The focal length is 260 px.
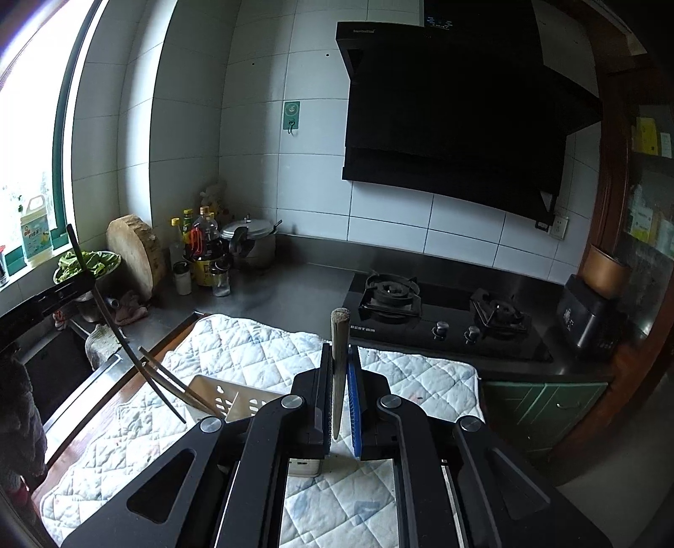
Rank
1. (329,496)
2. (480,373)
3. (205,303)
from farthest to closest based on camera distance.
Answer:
(205,303), (480,373), (329,496)

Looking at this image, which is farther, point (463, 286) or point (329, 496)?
point (463, 286)

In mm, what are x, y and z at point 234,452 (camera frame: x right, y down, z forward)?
(-32, 52, 65)

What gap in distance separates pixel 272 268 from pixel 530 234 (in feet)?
3.825

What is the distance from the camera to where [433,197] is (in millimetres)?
958

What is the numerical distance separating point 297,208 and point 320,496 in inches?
41.62

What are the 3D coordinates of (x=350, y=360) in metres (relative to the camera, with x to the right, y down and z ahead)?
(0.007, 0.033, 0.114)

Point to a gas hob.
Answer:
(442, 316)

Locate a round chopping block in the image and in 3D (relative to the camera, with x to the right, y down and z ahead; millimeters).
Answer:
[135, 253], at (-646, -108, 647)

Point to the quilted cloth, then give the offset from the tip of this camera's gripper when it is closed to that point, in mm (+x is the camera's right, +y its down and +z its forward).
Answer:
(253, 350), offset (-203, 118, 470)

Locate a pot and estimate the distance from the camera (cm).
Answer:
(249, 240), 93.8 cm

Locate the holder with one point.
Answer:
(228, 401)

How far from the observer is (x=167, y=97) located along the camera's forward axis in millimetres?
620

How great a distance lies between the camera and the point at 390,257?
1086 millimetres

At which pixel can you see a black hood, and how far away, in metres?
[455, 118], 0.721 metres

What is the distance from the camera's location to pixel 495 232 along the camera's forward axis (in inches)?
37.25

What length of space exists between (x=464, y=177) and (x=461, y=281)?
0.451 meters

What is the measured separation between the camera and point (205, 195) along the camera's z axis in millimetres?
995

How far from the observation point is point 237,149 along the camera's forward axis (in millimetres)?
1036

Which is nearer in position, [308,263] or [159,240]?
[159,240]

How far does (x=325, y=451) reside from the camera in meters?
0.068

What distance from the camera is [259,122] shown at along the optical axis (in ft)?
3.154

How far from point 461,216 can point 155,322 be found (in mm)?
1196
